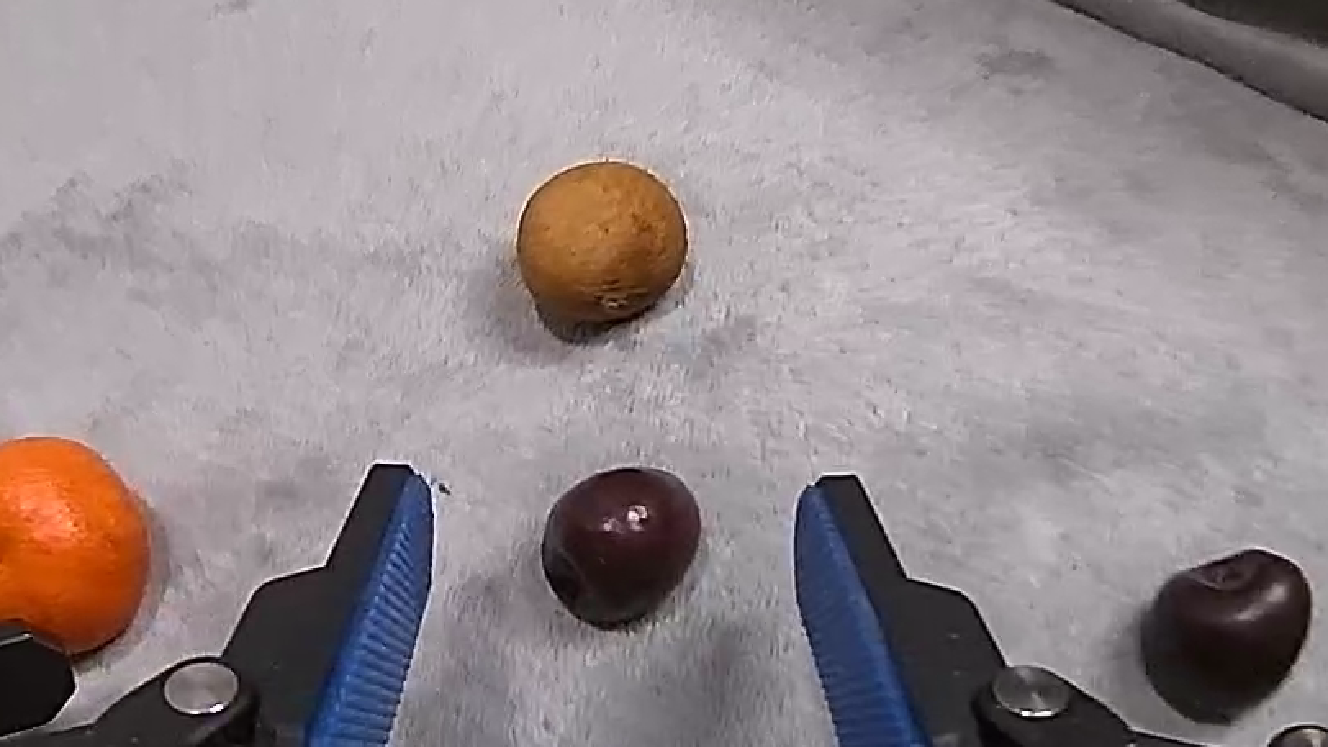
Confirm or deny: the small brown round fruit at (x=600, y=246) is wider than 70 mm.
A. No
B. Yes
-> A
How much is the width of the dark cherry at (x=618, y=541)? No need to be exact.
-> 24 mm
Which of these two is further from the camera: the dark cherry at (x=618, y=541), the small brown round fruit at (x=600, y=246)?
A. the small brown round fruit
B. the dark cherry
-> A
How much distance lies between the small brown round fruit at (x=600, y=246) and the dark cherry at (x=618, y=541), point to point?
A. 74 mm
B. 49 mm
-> B
